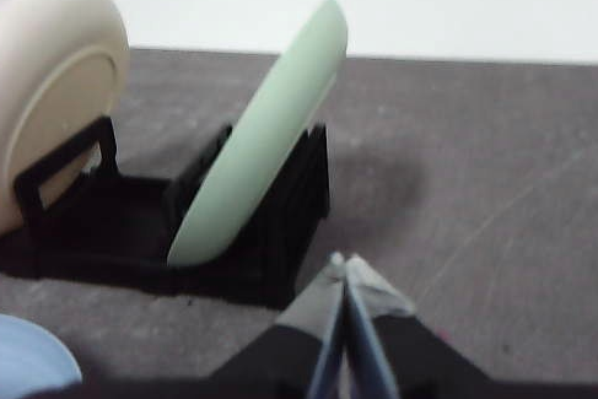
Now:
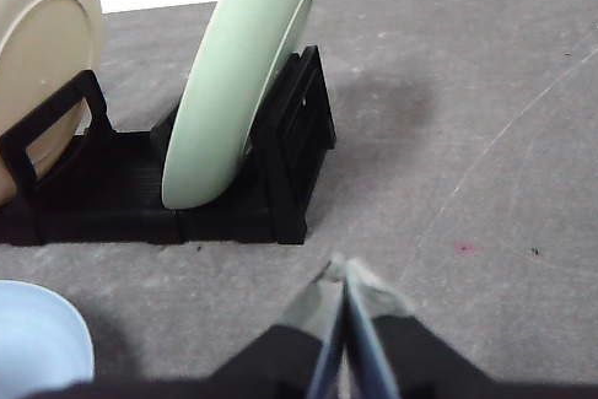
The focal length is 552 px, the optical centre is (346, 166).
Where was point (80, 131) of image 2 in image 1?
[86, 170]
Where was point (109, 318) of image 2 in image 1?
[98, 363]
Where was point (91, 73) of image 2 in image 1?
[109, 120]
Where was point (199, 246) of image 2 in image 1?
[190, 300]
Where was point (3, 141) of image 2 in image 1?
[20, 181]
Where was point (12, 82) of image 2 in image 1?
[39, 125]
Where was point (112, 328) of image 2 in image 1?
[100, 373]
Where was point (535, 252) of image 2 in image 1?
[505, 349]
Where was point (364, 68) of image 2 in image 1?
[362, 141]
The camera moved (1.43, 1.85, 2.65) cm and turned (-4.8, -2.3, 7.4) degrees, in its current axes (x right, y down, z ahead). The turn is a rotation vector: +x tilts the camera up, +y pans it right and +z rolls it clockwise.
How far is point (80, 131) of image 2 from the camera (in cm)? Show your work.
In image 1: (86, 170)
Lens distortion: small
With the camera's turn undone = (86, 170) rotated by (4.8, 2.3, -7.4) degrees = (112, 156)
Disparity in x = 112 − 80 = 32 px
Pixels from centre = 112 − 346 = -234 px
Depth = (focal length × move right − pixels from centre × move ahead) / disparity = (552 × 1.43 − (-234) × 2.65) / 32 = (789.36 − (-620.1)) / 32 = 1409.46 / 32 = 44.0 cm
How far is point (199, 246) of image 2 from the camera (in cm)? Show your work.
In image 1: (190, 300)
Lens distortion: small
With the camera's turn undone = (190, 300) rotated by (4.8, 2.3, -7.4) degrees = (231, 268)
Disparity in x = 231 − 199 = 32 px
Pixels from centre = 231 − 346 = -115 px
Depth = (focal length × move right − pixels from centre × move ahead) / disparity = (552 × 1.43 − (-115) × 2.65) / 32 = (789.36 − (-304.75)) / 32 = 1094.11 / 32 = 34.2 cm
